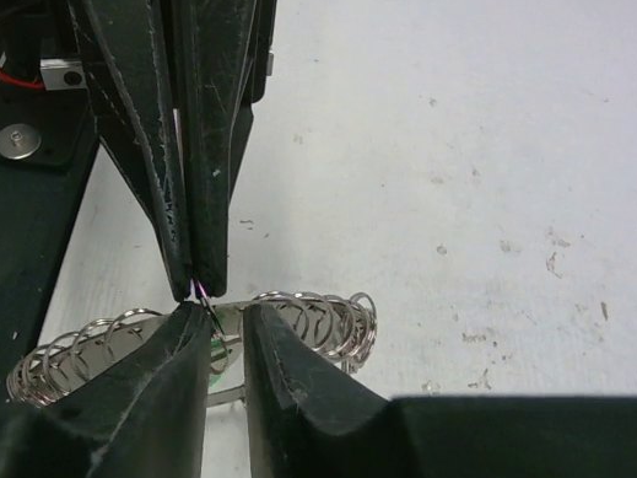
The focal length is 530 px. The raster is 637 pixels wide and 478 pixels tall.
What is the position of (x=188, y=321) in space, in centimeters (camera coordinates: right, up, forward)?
(-3.1, -1.9, 12.3)

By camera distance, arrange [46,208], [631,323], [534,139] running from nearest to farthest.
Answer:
1. [46,208]
2. [631,323]
3. [534,139]

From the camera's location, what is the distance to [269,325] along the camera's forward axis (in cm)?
12.2

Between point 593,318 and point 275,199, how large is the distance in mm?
219

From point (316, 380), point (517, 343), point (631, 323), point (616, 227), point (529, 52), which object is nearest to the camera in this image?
point (316, 380)

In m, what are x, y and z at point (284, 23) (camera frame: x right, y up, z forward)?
(-0.031, 0.183, 0.458)

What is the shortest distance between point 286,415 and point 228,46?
0.092 m

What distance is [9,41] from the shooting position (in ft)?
1.104

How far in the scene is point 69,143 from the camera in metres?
0.340

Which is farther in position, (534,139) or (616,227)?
(534,139)

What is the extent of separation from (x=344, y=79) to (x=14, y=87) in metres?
0.251

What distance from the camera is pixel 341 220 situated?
1.200 feet

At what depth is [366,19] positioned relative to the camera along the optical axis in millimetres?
484

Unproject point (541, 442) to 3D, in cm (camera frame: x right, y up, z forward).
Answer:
(1.4, -1.3, 3.5)

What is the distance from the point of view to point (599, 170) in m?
0.442

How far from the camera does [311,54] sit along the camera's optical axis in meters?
0.444

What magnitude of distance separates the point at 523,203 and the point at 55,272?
32.4 cm

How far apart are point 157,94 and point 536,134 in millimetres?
387

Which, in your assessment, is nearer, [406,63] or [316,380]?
[316,380]

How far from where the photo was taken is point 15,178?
323mm

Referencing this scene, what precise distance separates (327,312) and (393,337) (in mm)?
153

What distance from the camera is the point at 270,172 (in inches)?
14.70

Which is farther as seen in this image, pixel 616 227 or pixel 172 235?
pixel 616 227
